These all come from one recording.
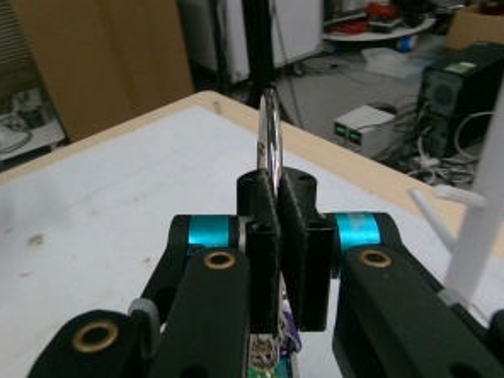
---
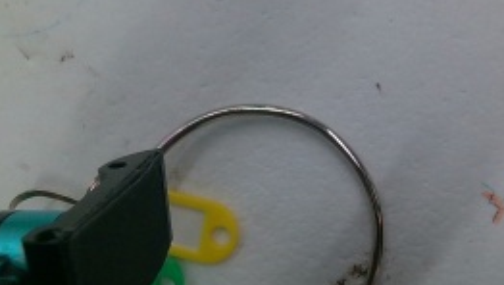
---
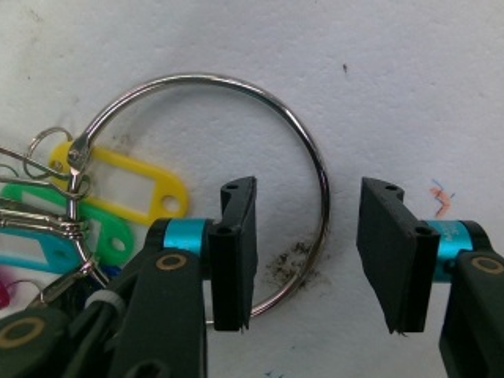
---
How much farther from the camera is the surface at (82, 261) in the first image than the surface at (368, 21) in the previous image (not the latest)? 262 mm.
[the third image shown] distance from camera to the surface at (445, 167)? 109 mm.
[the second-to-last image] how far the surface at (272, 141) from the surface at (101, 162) 60 mm.
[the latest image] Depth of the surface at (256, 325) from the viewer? 133 mm.
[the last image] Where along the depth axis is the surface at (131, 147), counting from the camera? 118 mm.
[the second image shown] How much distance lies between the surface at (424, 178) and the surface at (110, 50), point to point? 114 mm.
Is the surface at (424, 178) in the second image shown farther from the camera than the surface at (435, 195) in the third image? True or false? True.
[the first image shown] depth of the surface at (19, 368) 301 mm.
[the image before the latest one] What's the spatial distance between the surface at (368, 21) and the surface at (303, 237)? 75 mm.
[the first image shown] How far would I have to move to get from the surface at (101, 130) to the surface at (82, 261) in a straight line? 1686 mm.
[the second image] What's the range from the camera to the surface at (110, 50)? 149 mm.
